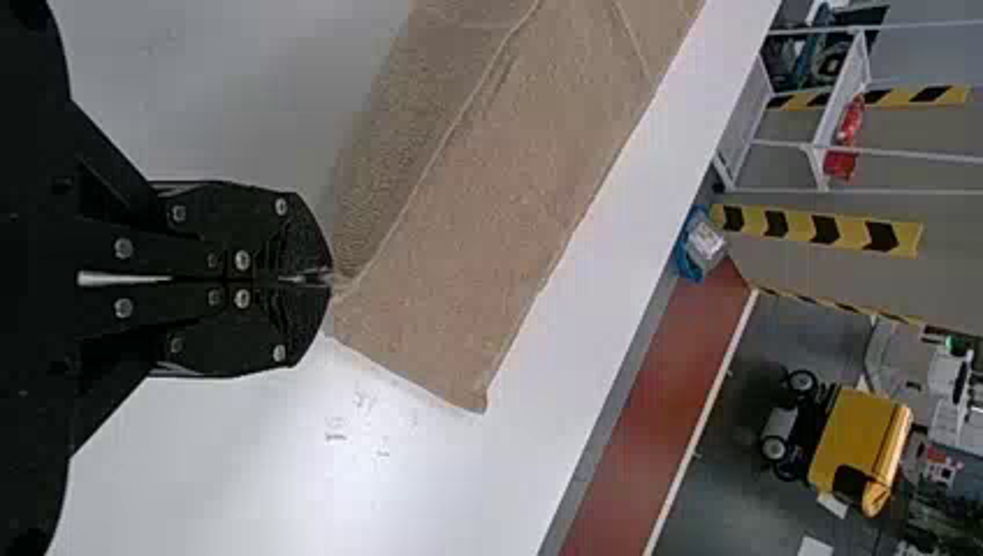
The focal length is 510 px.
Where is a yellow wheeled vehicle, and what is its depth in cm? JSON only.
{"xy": [833, 434], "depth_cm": 338.0}
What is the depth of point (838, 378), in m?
4.961
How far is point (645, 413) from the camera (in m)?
2.388
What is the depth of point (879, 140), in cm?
203.7
